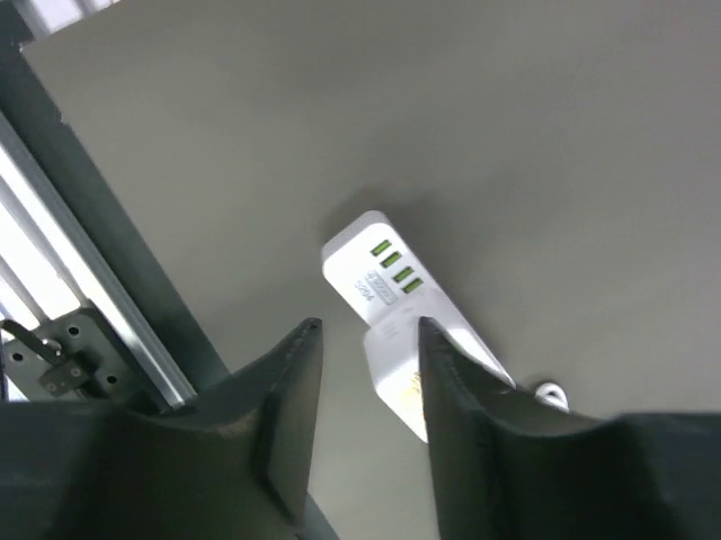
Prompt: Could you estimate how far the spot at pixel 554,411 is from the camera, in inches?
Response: approx. 2.9 inches

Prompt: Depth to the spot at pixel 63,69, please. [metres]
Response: approx. 0.233 metres

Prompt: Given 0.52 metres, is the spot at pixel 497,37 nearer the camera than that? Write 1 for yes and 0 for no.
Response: 1

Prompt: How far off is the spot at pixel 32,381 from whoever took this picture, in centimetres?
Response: approx. 28.4 centimetres

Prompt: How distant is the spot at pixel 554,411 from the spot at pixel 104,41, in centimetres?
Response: approx. 27.4 centimetres

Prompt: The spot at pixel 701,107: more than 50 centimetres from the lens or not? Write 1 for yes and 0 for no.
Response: 0

